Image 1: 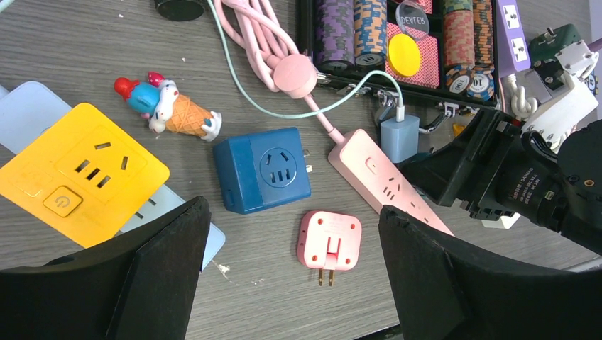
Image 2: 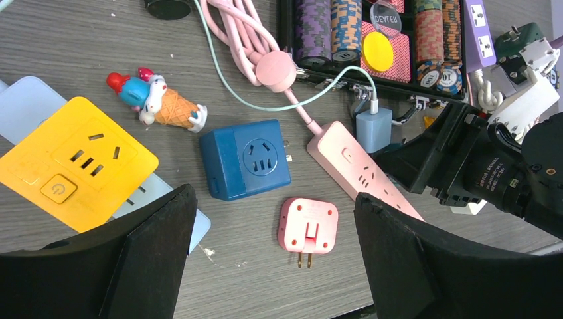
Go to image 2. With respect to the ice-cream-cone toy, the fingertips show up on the right side of the frame.
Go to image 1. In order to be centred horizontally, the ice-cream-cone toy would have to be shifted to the right.
